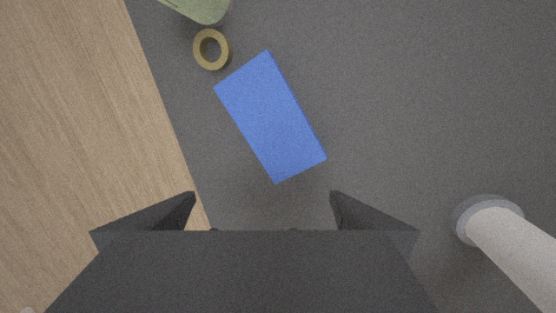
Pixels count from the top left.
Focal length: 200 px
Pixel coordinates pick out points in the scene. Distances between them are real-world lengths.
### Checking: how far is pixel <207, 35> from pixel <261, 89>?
11 centimeters

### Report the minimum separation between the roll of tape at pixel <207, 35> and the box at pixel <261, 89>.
2 centimeters

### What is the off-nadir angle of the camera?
21°

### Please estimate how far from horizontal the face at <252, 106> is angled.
0°

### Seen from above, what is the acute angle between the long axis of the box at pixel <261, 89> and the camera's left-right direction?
59°

